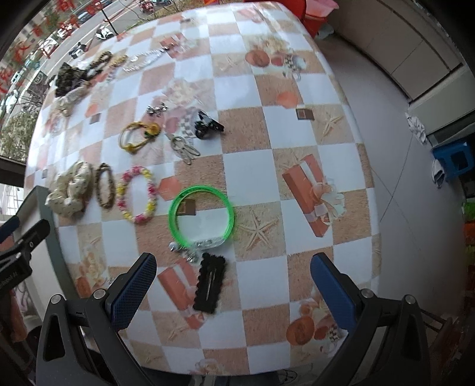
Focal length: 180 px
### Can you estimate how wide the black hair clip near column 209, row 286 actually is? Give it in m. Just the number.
0.030

